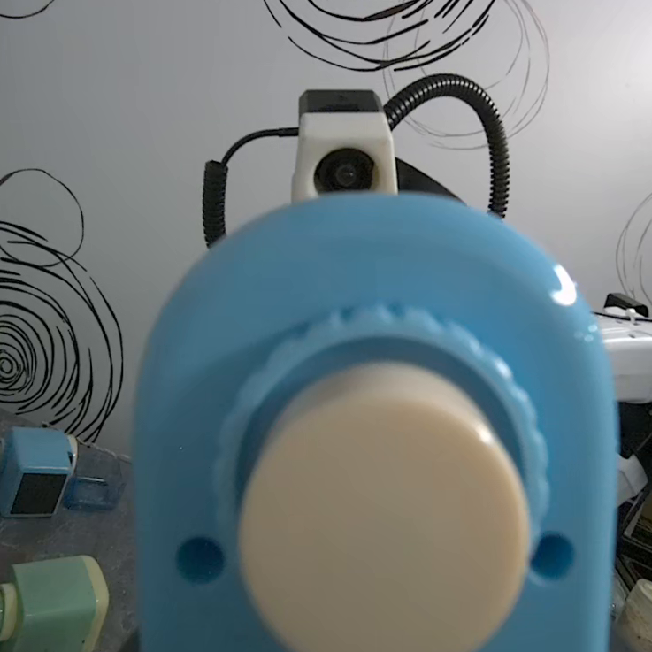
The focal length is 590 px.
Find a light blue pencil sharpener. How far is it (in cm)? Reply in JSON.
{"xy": [378, 432], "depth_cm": 5.6}
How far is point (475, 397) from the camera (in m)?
0.06
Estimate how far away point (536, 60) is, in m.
0.72
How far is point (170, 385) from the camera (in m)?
0.07
